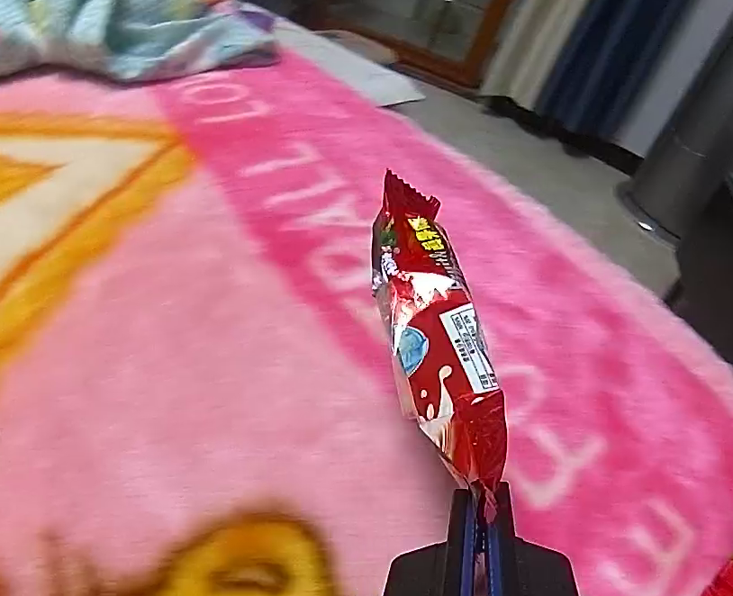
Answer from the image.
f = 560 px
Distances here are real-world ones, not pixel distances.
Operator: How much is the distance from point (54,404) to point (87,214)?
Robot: My estimate is 10 cm.
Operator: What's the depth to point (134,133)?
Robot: It's roughly 29 cm from the lens.
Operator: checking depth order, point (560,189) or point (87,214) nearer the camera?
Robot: Point (87,214) is nearer the lens.
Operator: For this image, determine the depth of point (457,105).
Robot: I'd say 204 cm.
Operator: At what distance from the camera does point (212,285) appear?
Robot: Estimated at 22 cm.
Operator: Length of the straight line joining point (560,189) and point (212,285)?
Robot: I'd say 170 cm.
